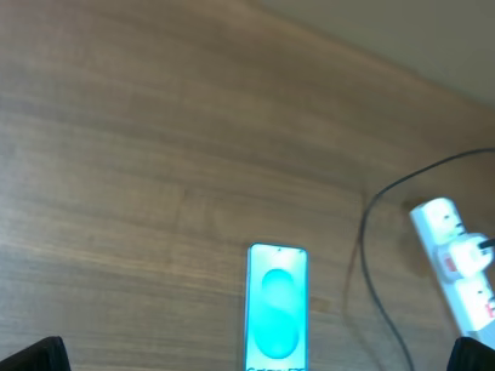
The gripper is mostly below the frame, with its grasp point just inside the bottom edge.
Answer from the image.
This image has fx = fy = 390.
(1) Which way is the phone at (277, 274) from the gripper, left or right?
Solution: right
(2) how far in front of the tool tip is the phone, along the approach
Round it.
Solution: 0.29 m
